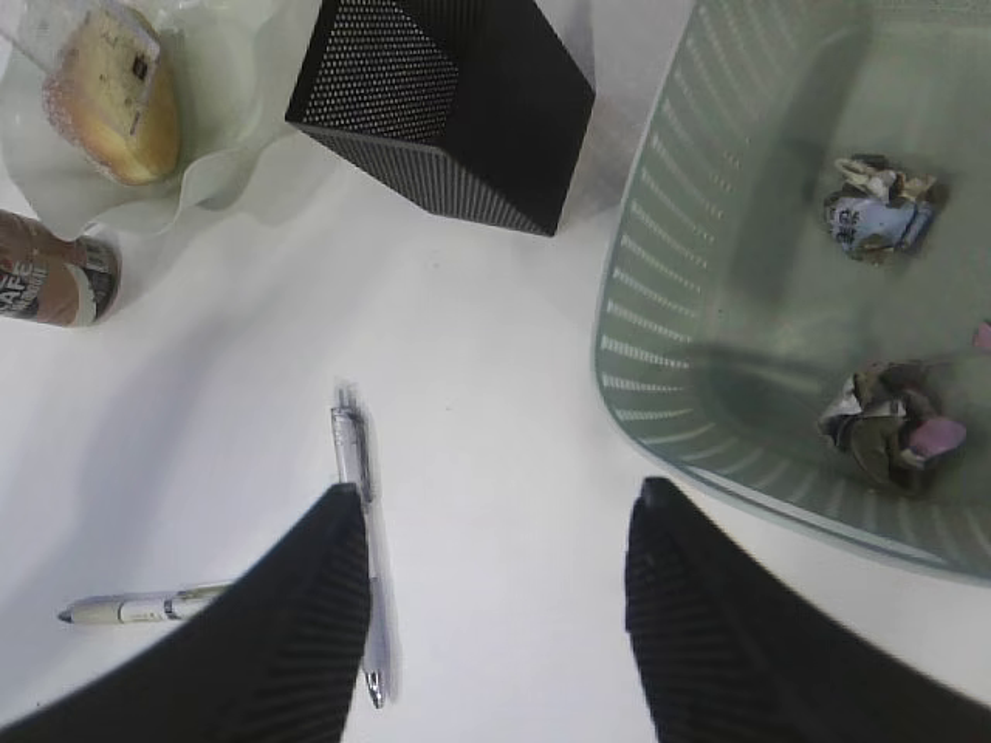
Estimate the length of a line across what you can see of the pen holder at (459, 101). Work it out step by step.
True span ≈ 12.5 cm
Edges: (307, 55), (582, 136)
Apparent span = sqrt((582 - 307)^2 + (136 - 55)^2) = 287 px
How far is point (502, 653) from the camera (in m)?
0.33
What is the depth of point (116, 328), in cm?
46.8
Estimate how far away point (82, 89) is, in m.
0.42
